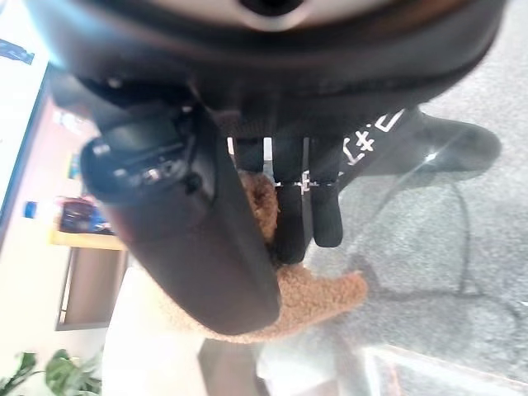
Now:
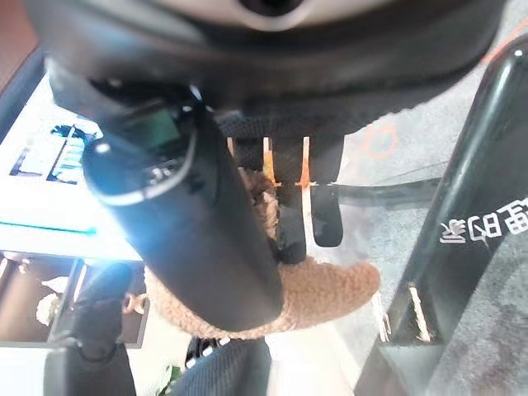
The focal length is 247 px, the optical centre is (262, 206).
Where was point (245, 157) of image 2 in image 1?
moved
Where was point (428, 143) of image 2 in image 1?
hidden
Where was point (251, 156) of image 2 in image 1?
moved
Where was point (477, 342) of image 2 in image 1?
hidden
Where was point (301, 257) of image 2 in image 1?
moved
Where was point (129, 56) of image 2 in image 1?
on the gripper
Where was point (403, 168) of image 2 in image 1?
hidden
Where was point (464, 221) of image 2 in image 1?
hidden
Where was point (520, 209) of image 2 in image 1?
hidden
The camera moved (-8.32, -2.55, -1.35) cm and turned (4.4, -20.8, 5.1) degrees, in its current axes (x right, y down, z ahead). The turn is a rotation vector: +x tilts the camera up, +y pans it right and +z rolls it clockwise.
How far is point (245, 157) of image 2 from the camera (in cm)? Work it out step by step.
In image 1: it moved, so can't triangulate
Estimated depth: about 11.4 cm
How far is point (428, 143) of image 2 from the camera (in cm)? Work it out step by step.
In image 1: hidden, so can't triangulate
Estimated depth: about 33.8 cm
